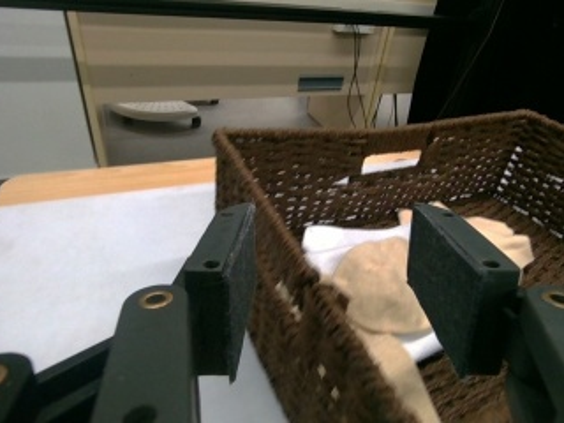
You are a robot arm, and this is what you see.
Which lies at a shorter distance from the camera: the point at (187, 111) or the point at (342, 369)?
the point at (342, 369)

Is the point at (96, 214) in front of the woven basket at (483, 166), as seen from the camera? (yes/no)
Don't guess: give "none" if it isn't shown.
yes

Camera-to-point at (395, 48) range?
167.1 cm

